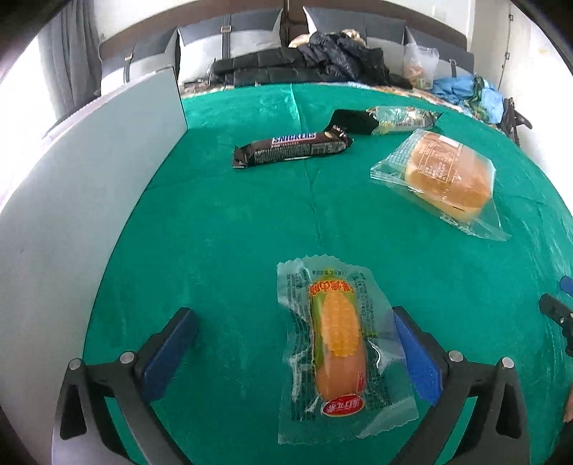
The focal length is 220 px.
**Question:** How far are the spot at pixel [171, 283] and the spot at pixel [323, 185] from each other? Answer in cm. Round it.
**Answer:** 13

**Question:** what is distance between the spot at pixel [149, 112] and the spot at pixel [256, 196]
Answer in cm. Round it.
**Answer:** 15

**Question:** The spot at pixel [199, 189] or the spot at pixel [171, 283], which one's closer?
**Answer:** spot at pixel [171, 283]

